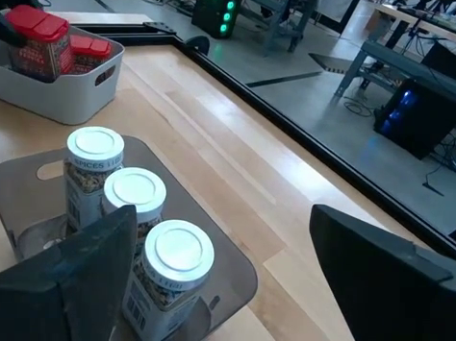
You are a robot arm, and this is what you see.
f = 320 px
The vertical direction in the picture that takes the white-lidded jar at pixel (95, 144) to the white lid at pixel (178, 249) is down.
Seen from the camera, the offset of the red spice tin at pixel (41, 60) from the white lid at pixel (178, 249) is 179 millimetres to the left, 183 millimetres up and 186 millimetres forward.
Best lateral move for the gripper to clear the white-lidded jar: right.
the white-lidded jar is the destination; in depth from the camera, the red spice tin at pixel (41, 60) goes closer
